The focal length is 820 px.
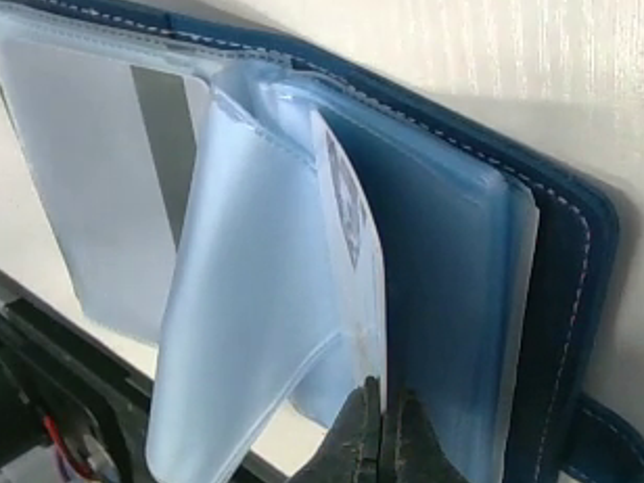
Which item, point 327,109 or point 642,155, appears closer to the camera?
point 642,155

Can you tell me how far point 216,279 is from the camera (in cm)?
18.0

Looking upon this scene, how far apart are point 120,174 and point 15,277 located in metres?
0.232

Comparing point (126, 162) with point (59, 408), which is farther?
point (59, 408)

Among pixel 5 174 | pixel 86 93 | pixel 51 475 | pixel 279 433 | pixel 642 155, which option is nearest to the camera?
pixel 642 155

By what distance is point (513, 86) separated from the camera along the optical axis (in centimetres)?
12.4

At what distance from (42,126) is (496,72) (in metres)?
0.119

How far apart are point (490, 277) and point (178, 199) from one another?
8.7cm

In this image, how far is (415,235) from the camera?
0.141 meters

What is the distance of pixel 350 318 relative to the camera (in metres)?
0.161

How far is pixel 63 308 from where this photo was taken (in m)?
0.371

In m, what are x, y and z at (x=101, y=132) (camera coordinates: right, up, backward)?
(-0.049, 0.024, -0.193)

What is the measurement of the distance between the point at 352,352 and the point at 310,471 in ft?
0.209

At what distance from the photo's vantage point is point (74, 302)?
35.6 cm

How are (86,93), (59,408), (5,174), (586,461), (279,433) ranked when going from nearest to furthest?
(586,461) → (86,93) → (279,433) → (5,174) → (59,408)

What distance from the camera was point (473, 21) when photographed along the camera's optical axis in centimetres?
12.4

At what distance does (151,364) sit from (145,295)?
0.102m

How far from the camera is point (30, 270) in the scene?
0.383 meters

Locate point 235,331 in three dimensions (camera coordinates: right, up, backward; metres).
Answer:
(-0.019, -0.020, -0.186)

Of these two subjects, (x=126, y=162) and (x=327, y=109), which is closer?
(x=327, y=109)

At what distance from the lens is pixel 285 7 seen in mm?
158

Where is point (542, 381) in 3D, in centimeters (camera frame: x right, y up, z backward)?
(3.8, -2.4, -13.6)
